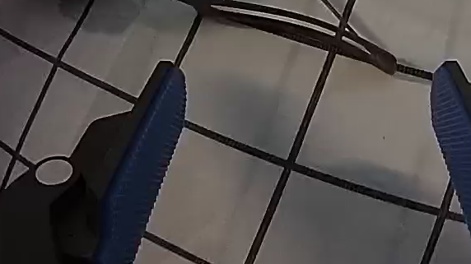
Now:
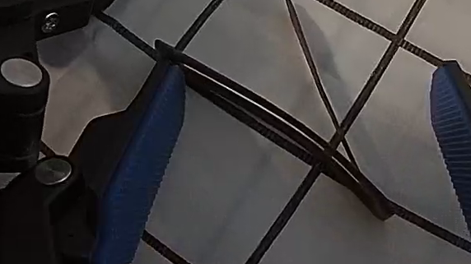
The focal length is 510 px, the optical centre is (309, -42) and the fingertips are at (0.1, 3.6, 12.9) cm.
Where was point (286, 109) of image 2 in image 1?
[300, 12]
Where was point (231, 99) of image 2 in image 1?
[256, 19]
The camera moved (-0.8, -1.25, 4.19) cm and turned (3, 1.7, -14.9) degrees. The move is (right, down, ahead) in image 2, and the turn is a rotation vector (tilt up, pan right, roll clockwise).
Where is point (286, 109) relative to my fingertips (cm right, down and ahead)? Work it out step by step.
Same point in image 1: (300, 12)
Lens distortion: small
Without the rotation = (300, 12) rotated by (-3, -1.7, 14.9) degrees = (268, 33)
Disparity in y = 33 - 109 = -76 px
Pixels from centre = 33 - (-42) = 75 px
Depth = (focal length * move down - pixels from centre * move ahead) / disparity = (510 * (-1.25) - 75 * 4.19) / (-76) = (-637.5 - 314.25) / (-76) = -951.75 / (-76) = 12.5 cm
Right of the camera = (x - centre x) * depth / focal length = (286 - 309) * 12.5 / 510 = -0.6 cm
Down from the camera = (y - centre y) * depth / focal length = (109 - (-42)) * 12.5 / 510 = 3.7 cm
Offset = (right, down, depth) - fingertips = (-0.6, 3.7, 12.5) - (0.1, 3.6, 12.9) = (-0.7, 0.1, -0.4) cm
Between the fingers? yes
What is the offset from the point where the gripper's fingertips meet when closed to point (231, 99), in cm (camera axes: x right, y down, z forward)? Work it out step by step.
Same point in image 1: (256, 19)
Lens distortion: too large to triangulate
Depth by eye ≈ 12.3 cm
Right of the camera ≈ -1.9 cm
Down from the camera ≈ 3.6 cm
Offset = (right, down, depth) - fingertips = (-1.9, 3.6, 12.3) - (0.1, 3.6, 12.9) = (-2.0, 0.0, -0.6) cm
Between the fingers? maybe
